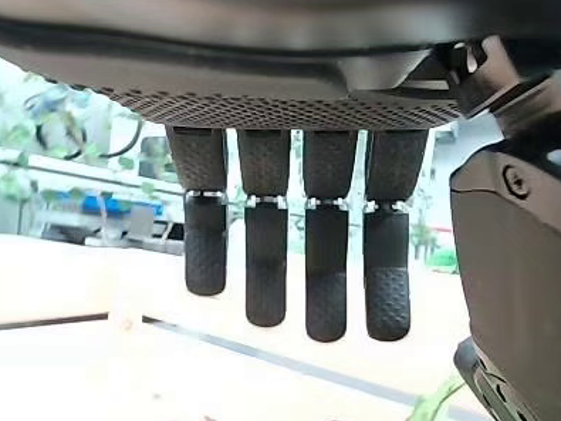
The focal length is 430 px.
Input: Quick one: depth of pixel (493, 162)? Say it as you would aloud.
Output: seven centimetres
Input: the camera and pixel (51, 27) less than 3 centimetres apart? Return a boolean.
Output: false
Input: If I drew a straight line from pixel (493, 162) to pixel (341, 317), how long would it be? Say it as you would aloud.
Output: eight centimetres
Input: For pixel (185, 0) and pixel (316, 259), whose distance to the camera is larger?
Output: pixel (316, 259)
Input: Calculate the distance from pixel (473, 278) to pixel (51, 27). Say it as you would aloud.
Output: eight centimetres
